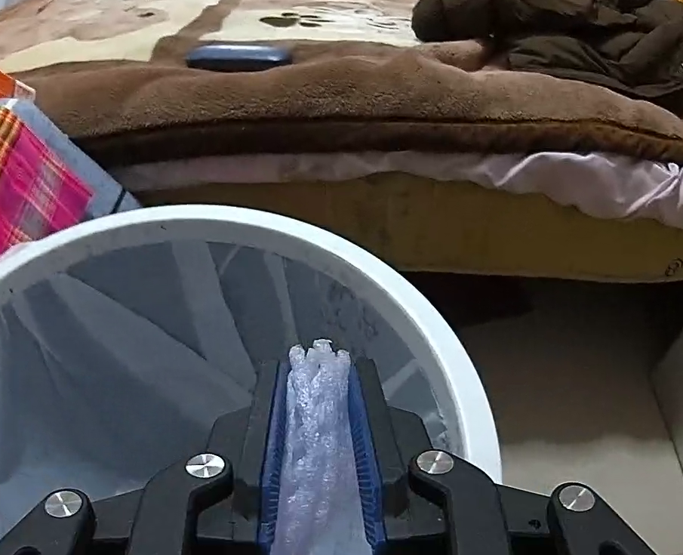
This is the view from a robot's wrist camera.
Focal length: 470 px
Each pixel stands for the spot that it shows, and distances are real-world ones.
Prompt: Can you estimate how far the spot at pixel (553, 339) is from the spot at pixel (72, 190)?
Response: Somewhere around 80.4 cm.

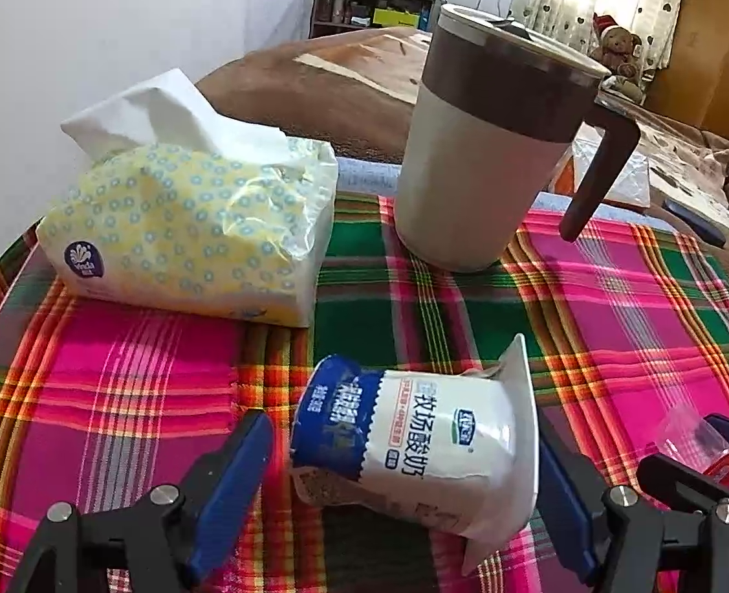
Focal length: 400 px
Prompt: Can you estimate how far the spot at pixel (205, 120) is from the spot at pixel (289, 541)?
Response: Somewhere around 17.7 cm.

